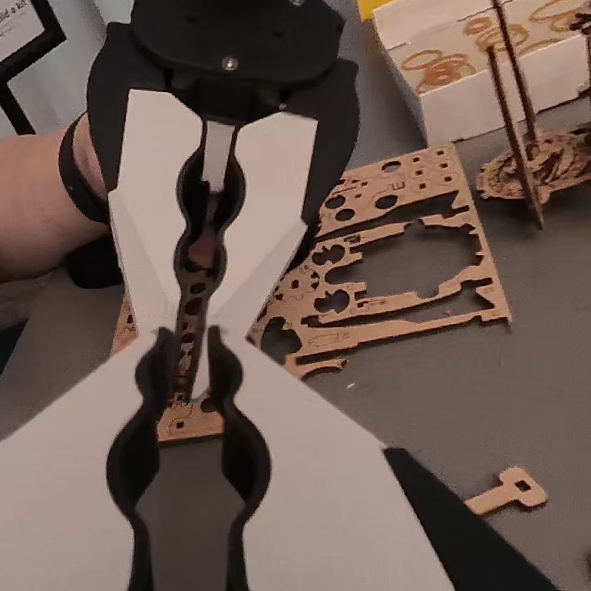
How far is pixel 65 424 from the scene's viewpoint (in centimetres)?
9.4

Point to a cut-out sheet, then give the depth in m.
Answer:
[402, 283], 0.299 m

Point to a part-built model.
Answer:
[578, 140]

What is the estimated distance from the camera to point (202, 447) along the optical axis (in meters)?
0.25

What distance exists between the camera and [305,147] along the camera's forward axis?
0.21 metres

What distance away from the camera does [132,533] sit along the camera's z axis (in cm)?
7.4

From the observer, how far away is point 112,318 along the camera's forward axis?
1.173 feet

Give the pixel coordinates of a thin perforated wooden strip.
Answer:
[193,283]

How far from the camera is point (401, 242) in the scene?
0.32 m
